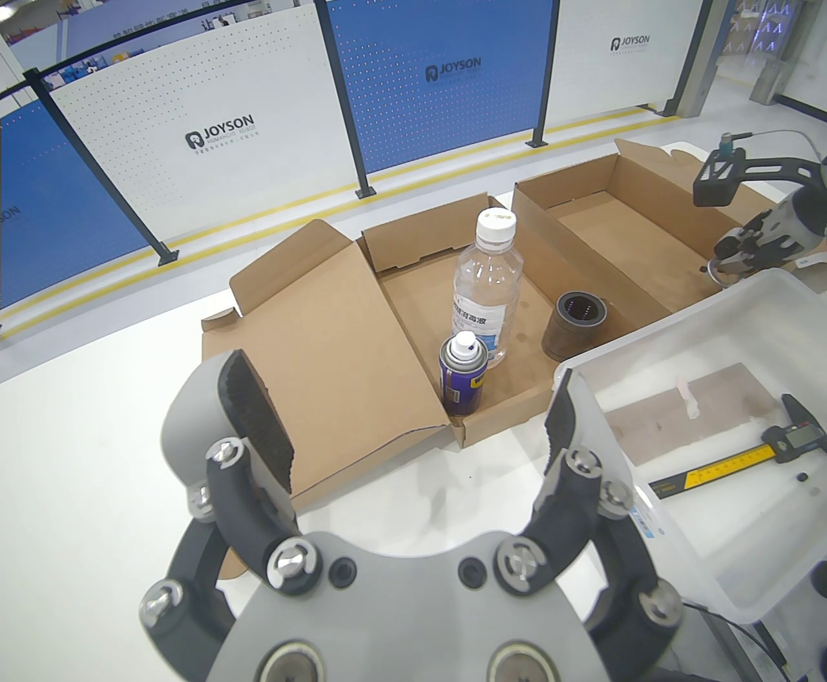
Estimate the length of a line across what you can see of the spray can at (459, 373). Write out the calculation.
Real span ≈ 3.9 cm
Edges: (440, 373), (484, 373)
Apparent span = 484 - 440 = 44 px
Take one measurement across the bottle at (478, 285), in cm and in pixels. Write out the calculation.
Real span ≈ 5.8 cm
Edges: (454, 282), (518, 291)
Apparent span = √((518 - 454)² + (291 - 282)²) = 65 px
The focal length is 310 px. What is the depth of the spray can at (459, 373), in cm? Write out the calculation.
Distance = focal length · real span / apparent span = 310 · 3.9 / 44 = 27.5 cm
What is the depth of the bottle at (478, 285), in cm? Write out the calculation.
Distance = focal length · real span / apparent span = 310 · 5.8 / 65 = 27.7 cm
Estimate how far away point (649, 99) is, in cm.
242.1
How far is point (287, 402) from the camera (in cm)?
34.9
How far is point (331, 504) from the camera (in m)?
0.307
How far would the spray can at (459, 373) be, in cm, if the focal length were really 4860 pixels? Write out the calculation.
Distance = focal length · real span / apparent span = 4860 · 3.9 / 44 = 430.8 cm
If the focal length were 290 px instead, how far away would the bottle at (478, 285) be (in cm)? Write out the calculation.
Distance = focal length · real span / apparent span = 290 · 5.8 / 65 = 25.9 cm
